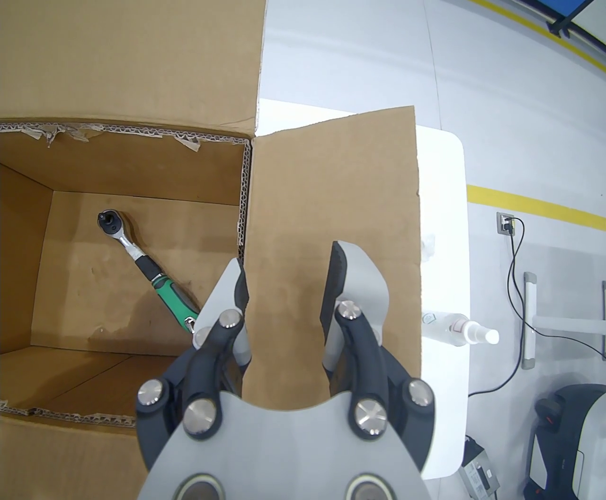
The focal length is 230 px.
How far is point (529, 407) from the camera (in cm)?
96.7
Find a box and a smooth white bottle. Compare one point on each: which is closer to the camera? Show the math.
Box: at (129, 106), depth ≈ 17.7 cm
Smooth white bottle: at (451, 328), depth ≈ 25.9 cm
Depths: 17.7 < 25.9
Closer to the camera: box
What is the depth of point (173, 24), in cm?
17.3
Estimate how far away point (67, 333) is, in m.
0.296
